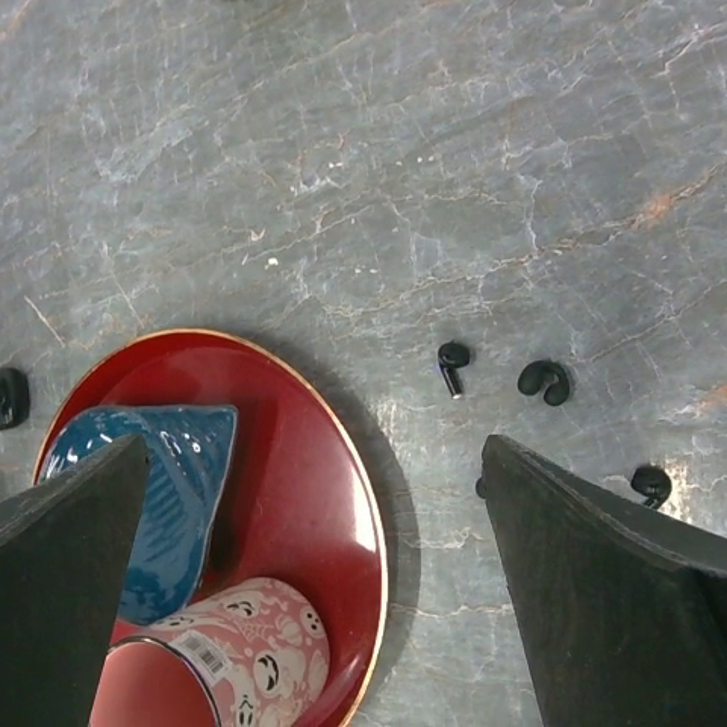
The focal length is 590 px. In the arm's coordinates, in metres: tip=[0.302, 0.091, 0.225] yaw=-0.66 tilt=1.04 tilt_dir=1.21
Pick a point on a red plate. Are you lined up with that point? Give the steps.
Red plate: at (299, 521)
Going straight down, the gripper lands at: (487, 435)
Gap right in the image ≈ -0.121 m
Gap up in the image ≈ -0.055 m
Image right, in the arm's axes = (cos(yaw), sin(yaw)) = (cos(-0.66), sin(-0.66)) = (0.790, -0.613)
Image up, in the arm's axes = (-sin(yaw), cos(yaw)) = (0.613, 0.790)
Move = gap right × image right + gap up × image up = -0.121 × (0.790, -0.613) + (-0.055) × (0.613, 0.790) = (-0.129, 0.031) m
Target = tip + move = (0.302, 0.091) + (-0.129, 0.031) = (0.173, 0.122) m
Distance to move = √((-0.129)² + 0.031²) = 0.133 m
Lined up (within 0.02 m)? 0.133 ≥ 0.02, so no
